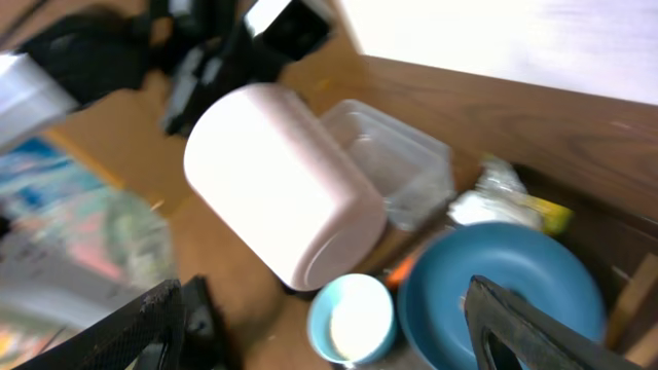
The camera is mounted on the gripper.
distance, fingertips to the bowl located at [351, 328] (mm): 405
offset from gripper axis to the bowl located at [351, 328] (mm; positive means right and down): (33, 304)
